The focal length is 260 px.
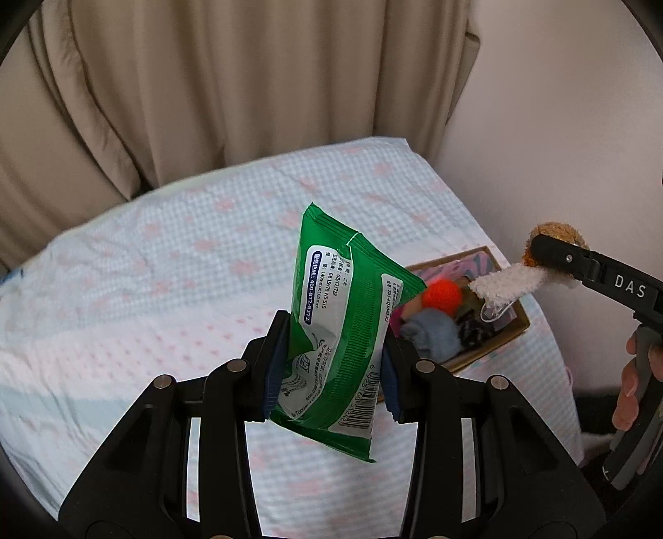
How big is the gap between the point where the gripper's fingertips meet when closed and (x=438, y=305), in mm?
301

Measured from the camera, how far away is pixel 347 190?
1.899ft

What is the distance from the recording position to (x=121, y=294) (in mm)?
427

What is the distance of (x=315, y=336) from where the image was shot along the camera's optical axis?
99mm

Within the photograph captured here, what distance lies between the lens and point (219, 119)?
60.5 cm

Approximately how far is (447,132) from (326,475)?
939mm

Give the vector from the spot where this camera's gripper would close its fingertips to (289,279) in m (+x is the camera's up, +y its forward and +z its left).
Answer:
(-0.007, 0.334, 0.079)

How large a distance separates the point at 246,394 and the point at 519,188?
0.719 m

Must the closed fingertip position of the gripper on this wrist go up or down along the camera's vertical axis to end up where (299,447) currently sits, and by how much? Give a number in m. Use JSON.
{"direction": "down", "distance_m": 0.252}

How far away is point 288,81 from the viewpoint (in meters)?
0.545

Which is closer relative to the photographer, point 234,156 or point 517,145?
point 517,145

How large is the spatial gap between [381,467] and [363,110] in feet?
2.781

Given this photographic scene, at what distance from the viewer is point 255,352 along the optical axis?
0.278ft

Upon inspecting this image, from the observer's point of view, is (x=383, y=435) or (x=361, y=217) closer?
(x=383, y=435)

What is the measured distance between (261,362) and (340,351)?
0.105ft

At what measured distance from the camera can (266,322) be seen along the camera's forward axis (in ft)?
1.375

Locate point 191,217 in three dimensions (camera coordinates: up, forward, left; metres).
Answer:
(0.089, 0.522, 0.326)

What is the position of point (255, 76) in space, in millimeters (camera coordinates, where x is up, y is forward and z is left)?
(456, 512, 197)

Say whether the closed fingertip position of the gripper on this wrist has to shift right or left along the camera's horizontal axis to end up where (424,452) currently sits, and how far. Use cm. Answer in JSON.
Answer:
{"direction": "right", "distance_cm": 2.2}

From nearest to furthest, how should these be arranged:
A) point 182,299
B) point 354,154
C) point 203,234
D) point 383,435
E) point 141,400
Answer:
point 141,400, point 383,435, point 182,299, point 203,234, point 354,154

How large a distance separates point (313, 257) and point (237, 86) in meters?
0.634

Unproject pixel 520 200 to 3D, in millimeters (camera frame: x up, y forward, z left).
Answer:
(148, 528, -491)

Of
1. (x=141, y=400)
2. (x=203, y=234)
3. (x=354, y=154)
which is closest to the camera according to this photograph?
(x=141, y=400)

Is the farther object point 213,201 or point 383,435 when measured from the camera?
point 213,201

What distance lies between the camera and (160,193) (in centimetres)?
57.9

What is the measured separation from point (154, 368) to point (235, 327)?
0.621ft

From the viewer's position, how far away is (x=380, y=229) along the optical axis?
0.532 metres
